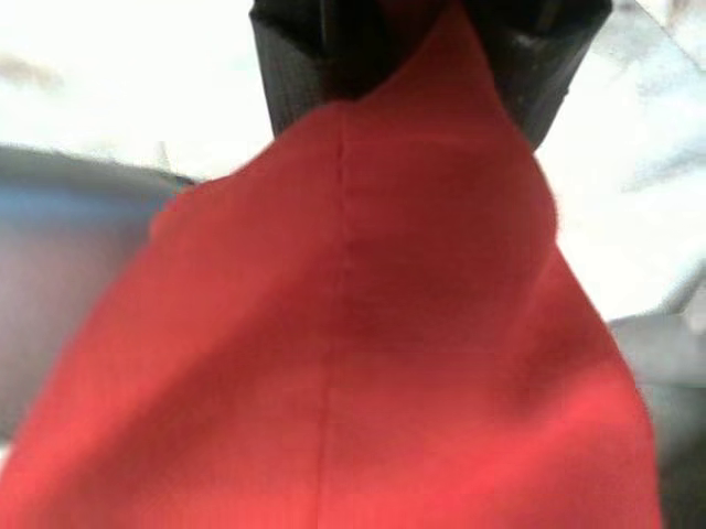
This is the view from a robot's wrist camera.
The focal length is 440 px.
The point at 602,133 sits 65.0 centimeters from the camera.
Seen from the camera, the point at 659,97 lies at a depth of 64.1 centimeters.
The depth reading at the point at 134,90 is 72.0 centimeters.
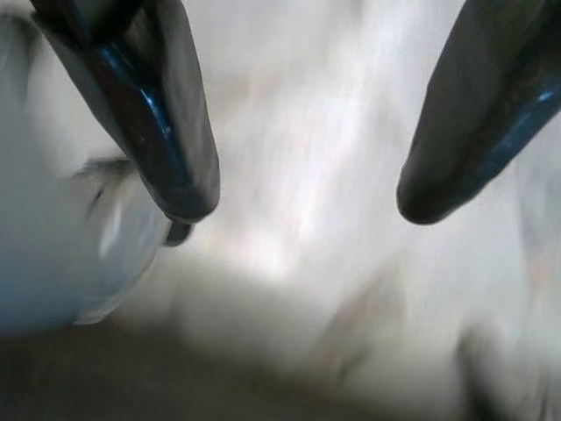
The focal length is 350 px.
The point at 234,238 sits 60.2 centimeters from the camera.
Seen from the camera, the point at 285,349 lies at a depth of 70.0 centimeters.
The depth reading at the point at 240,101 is 56.4 centimeters.
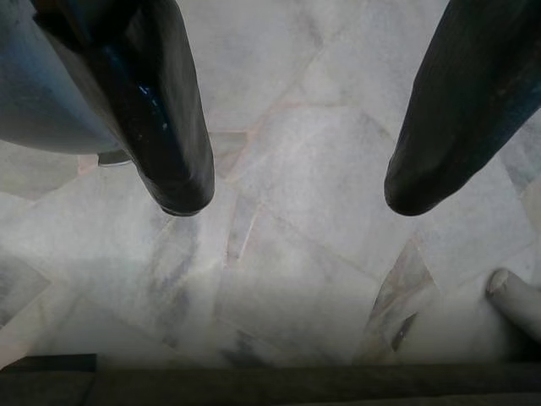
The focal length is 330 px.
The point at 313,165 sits 67.1 centimeters from the camera.
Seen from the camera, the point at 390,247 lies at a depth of 72.7 centimeters.
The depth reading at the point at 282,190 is 66.1 centimeters.
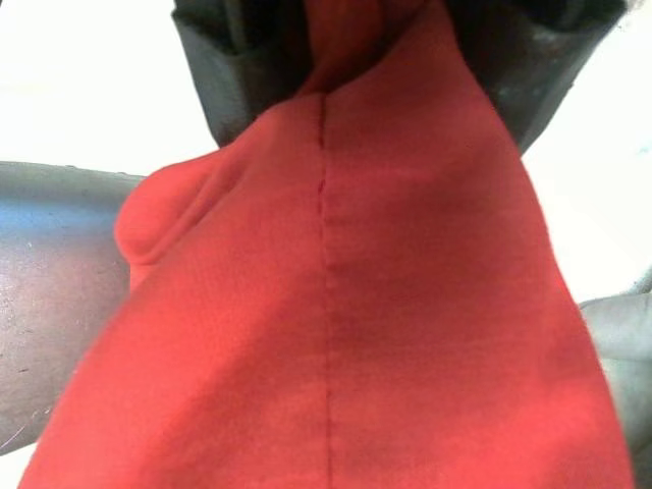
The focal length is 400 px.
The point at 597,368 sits 6.1 centimeters from the camera.
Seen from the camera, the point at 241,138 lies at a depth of 6.2 centimeters.
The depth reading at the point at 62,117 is 74.4 centimeters.
